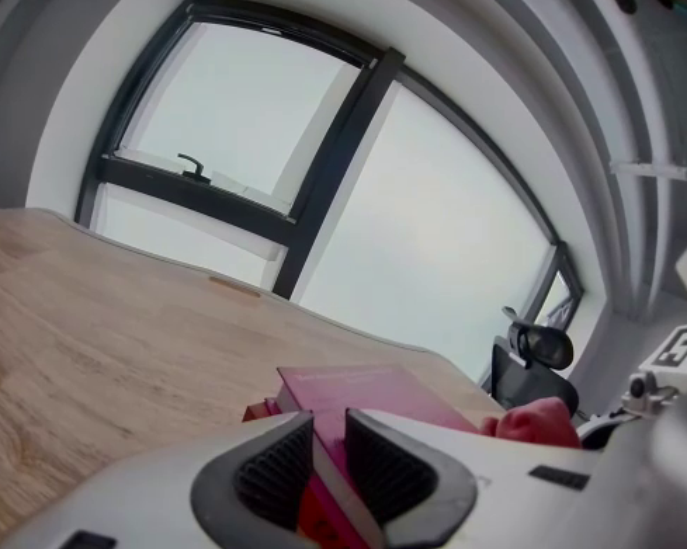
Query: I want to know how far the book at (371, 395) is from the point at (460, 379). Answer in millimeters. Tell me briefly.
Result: I'd say 513 mm.
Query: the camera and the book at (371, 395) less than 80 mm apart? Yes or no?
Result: No
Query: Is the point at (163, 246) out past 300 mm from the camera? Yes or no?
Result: Yes
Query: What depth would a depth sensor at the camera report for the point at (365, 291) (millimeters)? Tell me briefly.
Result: The depth is 956 mm.
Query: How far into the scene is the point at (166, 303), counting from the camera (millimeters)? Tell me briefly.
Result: It's about 238 mm away.
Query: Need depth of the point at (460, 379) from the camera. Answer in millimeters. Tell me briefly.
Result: Somewhere near 505 mm.
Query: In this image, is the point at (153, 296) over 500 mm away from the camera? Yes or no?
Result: No
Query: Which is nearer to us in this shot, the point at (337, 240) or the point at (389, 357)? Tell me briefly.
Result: Looks like the point at (389, 357).
